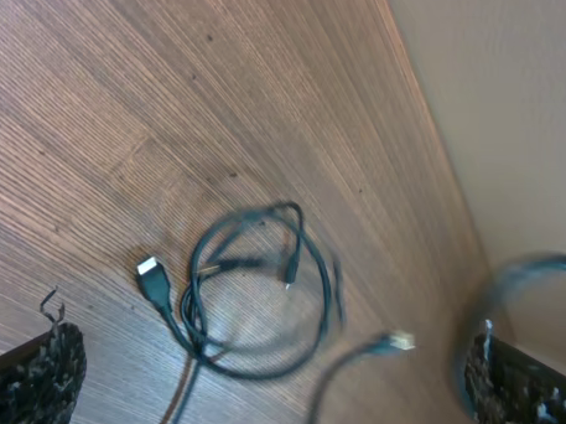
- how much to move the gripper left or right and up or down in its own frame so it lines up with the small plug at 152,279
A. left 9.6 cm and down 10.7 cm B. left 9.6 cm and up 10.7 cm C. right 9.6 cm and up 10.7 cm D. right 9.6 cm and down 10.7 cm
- A
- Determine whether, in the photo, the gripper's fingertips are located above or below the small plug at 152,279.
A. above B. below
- B
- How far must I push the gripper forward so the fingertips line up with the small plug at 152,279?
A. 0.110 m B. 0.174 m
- B
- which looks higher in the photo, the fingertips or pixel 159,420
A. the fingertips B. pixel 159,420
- A
